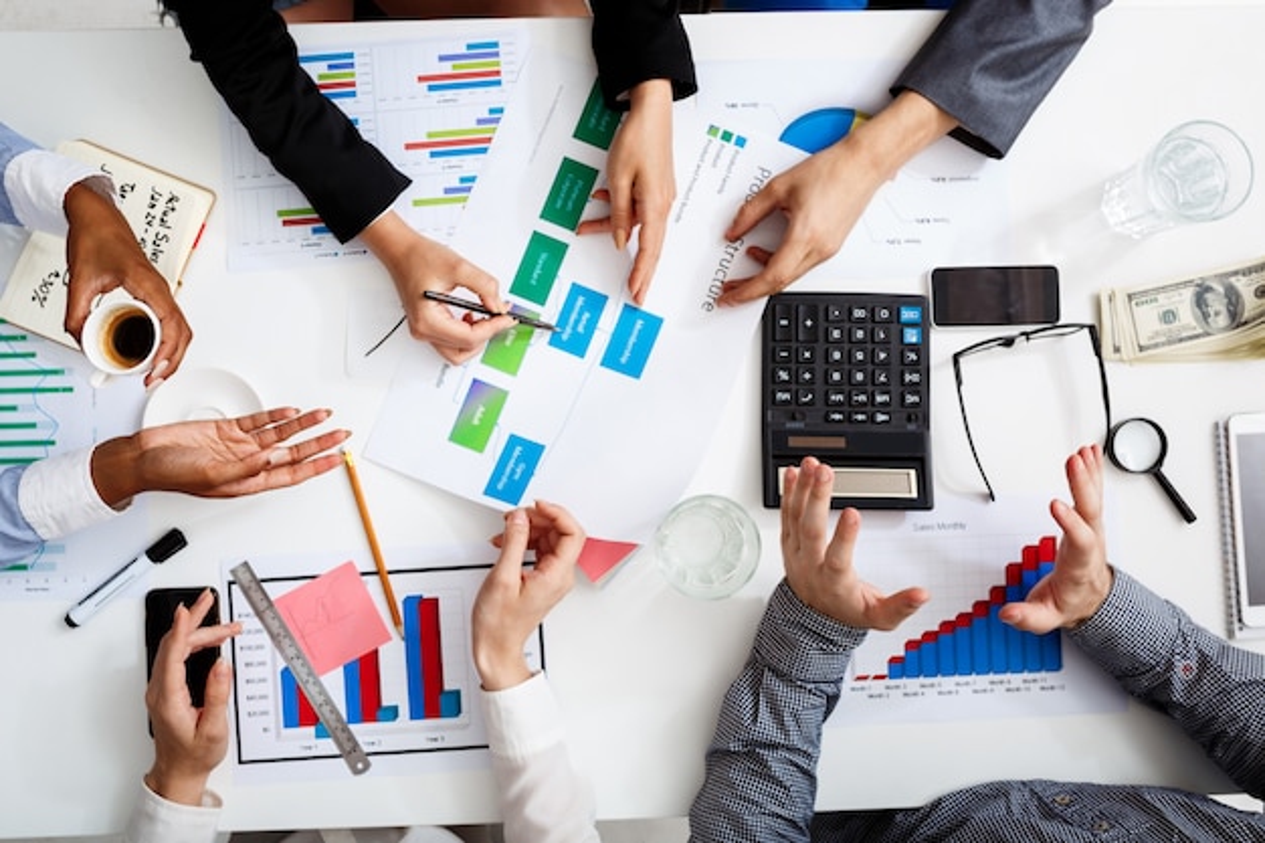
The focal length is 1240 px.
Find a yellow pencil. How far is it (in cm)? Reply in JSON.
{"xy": [372, 542], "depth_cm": 111.8}
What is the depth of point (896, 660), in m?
1.120
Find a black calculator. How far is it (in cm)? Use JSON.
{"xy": [849, 395], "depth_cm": 111.4}
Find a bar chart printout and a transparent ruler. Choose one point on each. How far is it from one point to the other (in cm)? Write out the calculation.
Bar chart printout: pixel (370, 682), depth: about 111.8 cm
Transparent ruler: pixel (302, 668), depth: about 111.8 cm
Offset across the image: about 6.3 cm
Depth offset = 111.8 - 111.8 = 0.0 cm
Distance = sqrt(offset across the image^2 + depth offset^2) = sqrt(6.3^2 + 0.0^2) = 6.3 cm
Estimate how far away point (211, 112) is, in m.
1.135
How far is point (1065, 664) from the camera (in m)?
1.122
